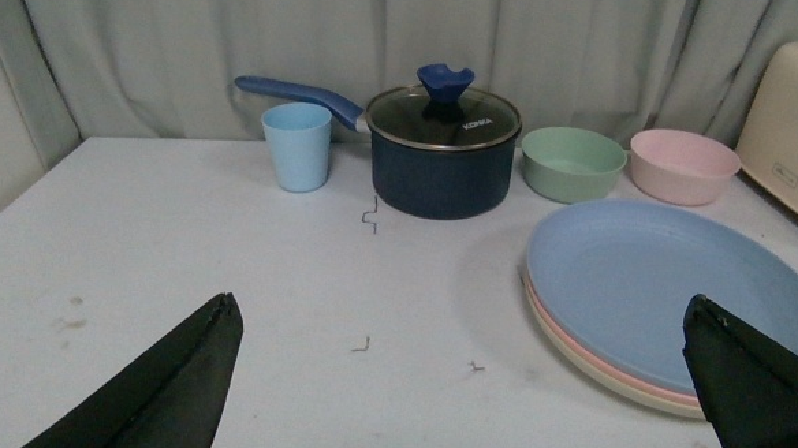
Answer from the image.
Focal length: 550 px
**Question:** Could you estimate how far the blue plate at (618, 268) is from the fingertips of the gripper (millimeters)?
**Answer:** About 436 mm

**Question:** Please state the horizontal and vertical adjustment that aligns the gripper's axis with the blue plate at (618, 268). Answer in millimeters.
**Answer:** Right: 188 mm, down: 243 mm

